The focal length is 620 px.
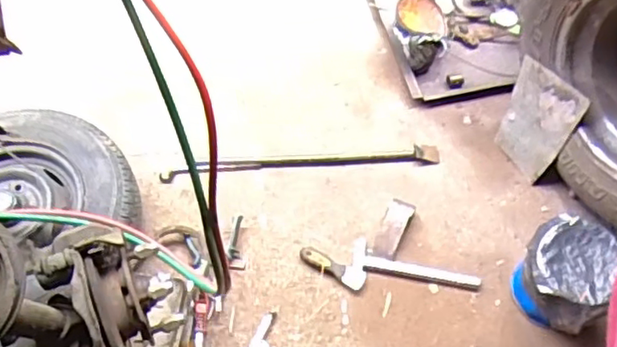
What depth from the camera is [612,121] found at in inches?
56.13

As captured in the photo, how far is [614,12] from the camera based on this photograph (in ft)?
4.308

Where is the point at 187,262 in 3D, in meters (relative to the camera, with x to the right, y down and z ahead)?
(-0.271, 0.199, 1.382)

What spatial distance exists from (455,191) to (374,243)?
0.824 feet

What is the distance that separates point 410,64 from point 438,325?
72.9cm

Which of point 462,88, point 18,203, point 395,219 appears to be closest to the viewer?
point 18,203

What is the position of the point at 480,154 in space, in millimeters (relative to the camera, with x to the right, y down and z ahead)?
(448, -49, 1616)

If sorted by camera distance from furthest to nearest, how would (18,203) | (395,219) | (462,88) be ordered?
(462,88) → (395,219) → (18,203)

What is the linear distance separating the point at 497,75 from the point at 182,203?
93.9 centimetres

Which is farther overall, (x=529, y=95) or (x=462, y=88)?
(x=462, y=88)

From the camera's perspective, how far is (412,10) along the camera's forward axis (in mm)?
1685

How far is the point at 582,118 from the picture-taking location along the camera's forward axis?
4.684 ft

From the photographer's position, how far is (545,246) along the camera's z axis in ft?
4.075

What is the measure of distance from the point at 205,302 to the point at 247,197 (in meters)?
0.272

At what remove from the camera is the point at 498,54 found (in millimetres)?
1773

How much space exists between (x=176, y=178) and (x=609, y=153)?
3.231 ft

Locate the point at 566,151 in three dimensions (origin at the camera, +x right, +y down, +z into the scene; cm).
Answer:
(60.9, -5.2, 146.9)

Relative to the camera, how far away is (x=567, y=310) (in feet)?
3.933

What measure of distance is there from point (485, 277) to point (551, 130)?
38.7 cm

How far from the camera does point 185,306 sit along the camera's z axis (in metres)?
1.277

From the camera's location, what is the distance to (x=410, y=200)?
148.5 cm

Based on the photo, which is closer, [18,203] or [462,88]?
[18,203]
